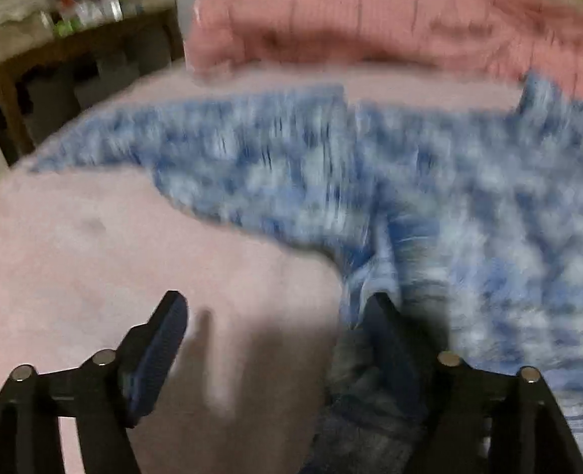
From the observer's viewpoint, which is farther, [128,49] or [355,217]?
[128,49]

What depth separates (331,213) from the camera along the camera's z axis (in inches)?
7.28

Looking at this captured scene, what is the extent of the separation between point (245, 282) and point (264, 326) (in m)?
0.029

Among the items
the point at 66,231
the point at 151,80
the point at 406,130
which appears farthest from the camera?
the point at 151,80

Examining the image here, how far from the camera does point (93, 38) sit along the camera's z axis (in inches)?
29.29

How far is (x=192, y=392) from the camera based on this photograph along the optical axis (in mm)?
116

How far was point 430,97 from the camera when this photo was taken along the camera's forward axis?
37.0 cm

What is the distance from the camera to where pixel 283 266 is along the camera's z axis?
0.169 m

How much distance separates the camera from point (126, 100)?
48.9cm

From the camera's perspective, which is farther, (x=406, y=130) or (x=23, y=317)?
(x=406, y=130)

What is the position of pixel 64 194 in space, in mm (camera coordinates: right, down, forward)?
(-232, -40, 252)

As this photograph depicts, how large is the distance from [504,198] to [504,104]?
28.7 cm

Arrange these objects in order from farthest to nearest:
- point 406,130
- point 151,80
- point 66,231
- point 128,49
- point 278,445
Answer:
point 128,49, point 151,80, point 406,130, point 66,231, point 278,445

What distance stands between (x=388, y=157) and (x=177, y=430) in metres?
0.228

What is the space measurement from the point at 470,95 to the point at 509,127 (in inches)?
5.41

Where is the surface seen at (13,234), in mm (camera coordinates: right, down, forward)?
(-267, 4, 208)

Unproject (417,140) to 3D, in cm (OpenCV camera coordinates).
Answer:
(11.2, -8.3, 24.7)

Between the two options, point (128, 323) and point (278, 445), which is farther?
point (128, 323)

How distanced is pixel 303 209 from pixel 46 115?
137.5 centimetres

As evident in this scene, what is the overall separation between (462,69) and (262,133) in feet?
1.518

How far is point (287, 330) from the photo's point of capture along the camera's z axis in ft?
0.457

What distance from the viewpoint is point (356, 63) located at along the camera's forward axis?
0.498 metres

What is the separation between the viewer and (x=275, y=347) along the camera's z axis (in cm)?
13.3
